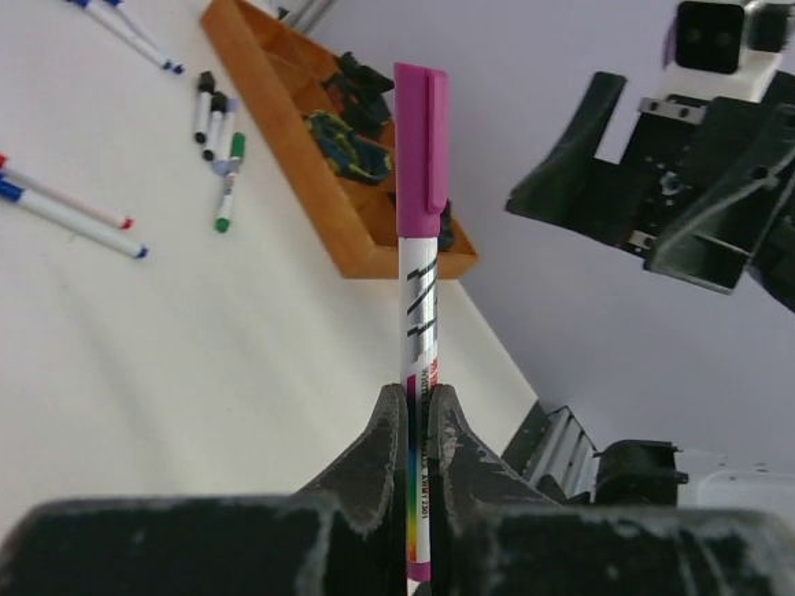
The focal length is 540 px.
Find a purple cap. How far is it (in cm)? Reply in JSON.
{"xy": [422, 88], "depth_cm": 12.0}
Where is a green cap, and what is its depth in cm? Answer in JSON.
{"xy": [239, 137], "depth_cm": 50.1}
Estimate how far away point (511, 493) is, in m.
0.076
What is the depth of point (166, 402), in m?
0.304
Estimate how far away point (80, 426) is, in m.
0.260
